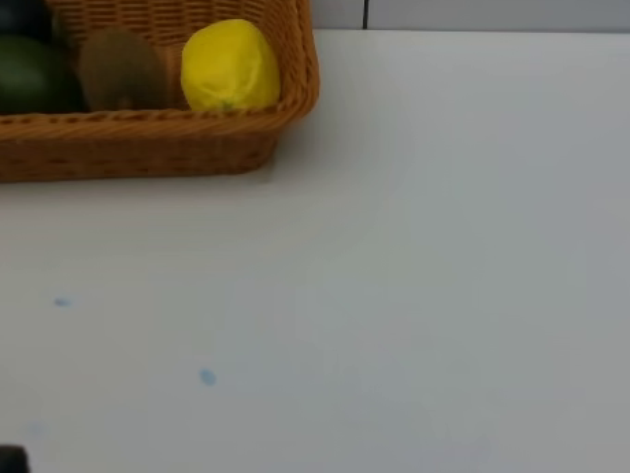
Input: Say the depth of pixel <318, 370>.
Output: 401 millimetres
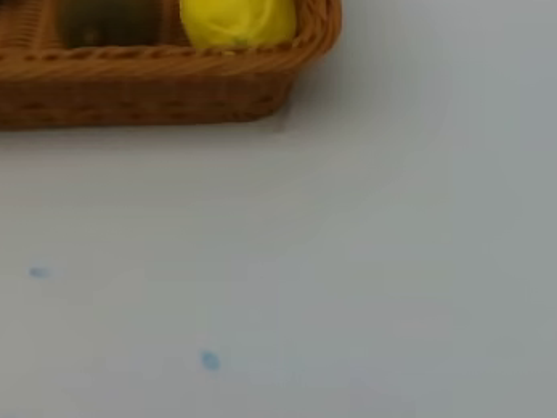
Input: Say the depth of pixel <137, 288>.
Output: 429 millimetres
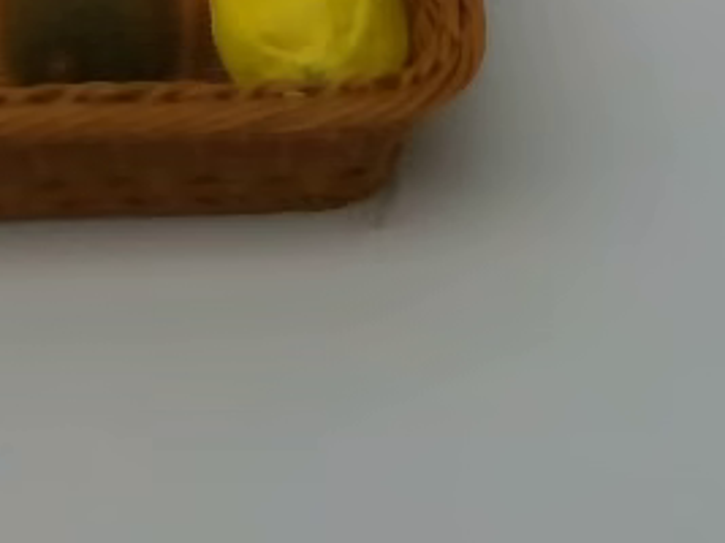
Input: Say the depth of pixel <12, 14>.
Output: 496 millimetres
